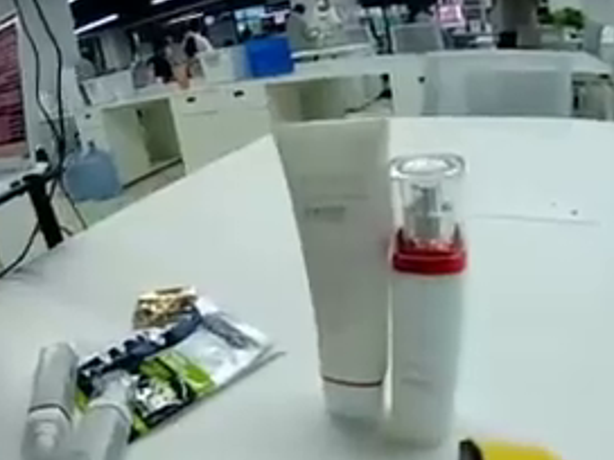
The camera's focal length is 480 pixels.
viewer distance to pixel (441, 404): 25 centimeters
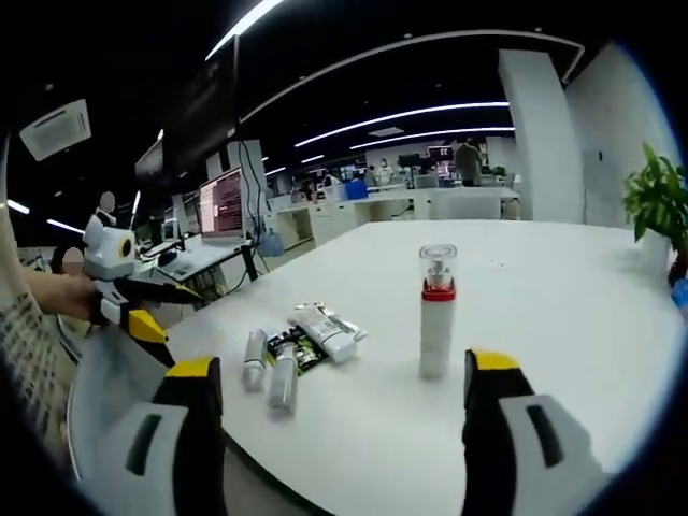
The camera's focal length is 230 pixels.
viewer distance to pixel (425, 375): 25 centimeters
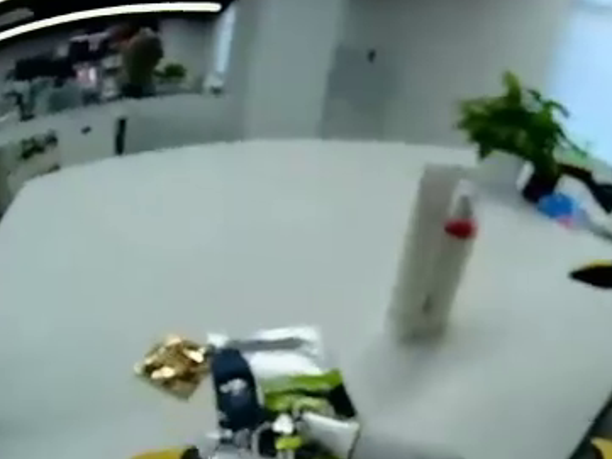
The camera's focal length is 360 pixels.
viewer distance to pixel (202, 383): 29 centimeters
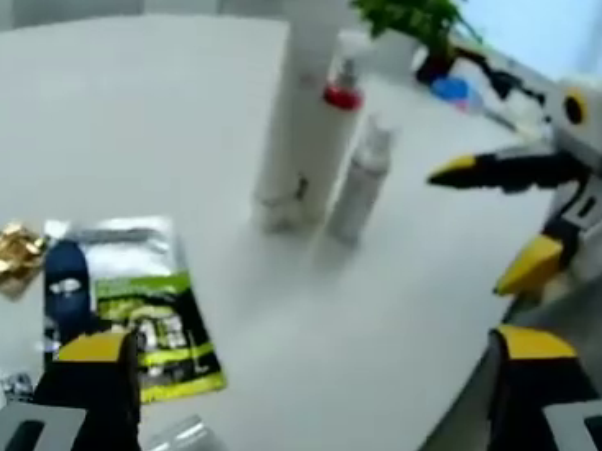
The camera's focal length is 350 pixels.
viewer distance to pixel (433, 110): 75 centimeters
